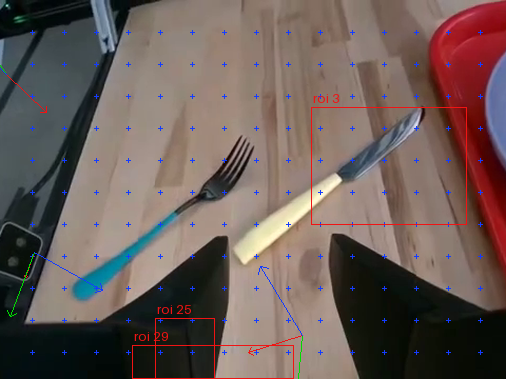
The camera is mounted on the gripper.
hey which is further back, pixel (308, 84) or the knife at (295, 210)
pixel (308, 84)
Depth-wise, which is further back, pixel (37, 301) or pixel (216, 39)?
pixel (216, 39)
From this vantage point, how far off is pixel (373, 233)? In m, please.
0.269
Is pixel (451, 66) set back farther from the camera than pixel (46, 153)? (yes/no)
no
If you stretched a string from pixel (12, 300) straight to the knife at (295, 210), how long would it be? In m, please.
0.266
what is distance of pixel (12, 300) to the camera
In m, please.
0.301
